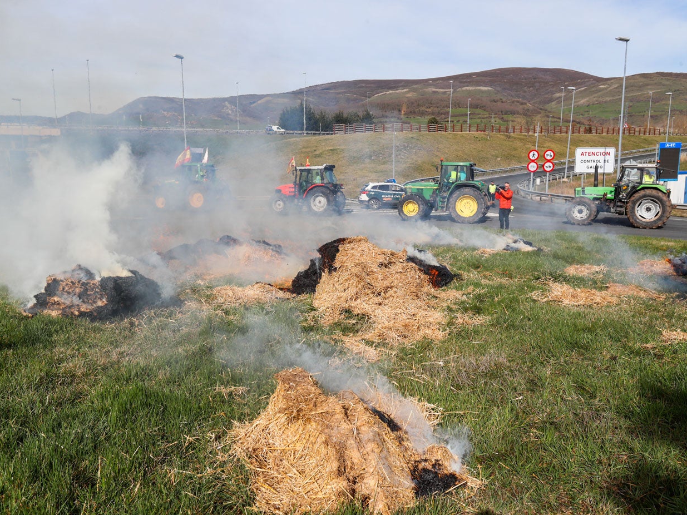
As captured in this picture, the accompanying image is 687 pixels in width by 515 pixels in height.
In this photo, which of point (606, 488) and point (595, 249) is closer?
point (606, 488)

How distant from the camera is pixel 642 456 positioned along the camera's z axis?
10.4ft

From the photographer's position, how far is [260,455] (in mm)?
2961

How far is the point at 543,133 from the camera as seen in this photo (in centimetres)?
6992

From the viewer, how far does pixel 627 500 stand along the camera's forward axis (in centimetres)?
281

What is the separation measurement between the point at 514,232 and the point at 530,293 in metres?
8.57

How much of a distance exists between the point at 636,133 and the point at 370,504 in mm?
94175

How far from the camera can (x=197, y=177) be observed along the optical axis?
21359 mm

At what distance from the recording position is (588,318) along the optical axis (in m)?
6.01

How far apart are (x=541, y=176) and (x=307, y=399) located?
4861 cm

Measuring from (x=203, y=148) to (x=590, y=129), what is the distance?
6650 cm

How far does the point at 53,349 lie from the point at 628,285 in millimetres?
8756

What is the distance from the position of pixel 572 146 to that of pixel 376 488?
227 ft

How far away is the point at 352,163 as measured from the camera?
43.1 metres

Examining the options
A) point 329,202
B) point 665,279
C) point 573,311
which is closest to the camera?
point 573,311

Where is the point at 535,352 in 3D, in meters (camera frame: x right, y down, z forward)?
(2.11, 1.04, 4.94)

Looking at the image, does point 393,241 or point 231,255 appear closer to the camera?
point 231,255

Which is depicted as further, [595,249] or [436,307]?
[595,249]

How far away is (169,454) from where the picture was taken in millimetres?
3059

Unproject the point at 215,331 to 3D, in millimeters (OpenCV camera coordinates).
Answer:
(-1614, 928, 5615)

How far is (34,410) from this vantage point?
3461 mm

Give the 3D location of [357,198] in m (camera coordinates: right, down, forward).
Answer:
(0.98, -4.15, 31.56)

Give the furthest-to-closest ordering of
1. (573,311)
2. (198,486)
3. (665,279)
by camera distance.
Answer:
1. (665,279)
2. (573,311)
3. (198,486)
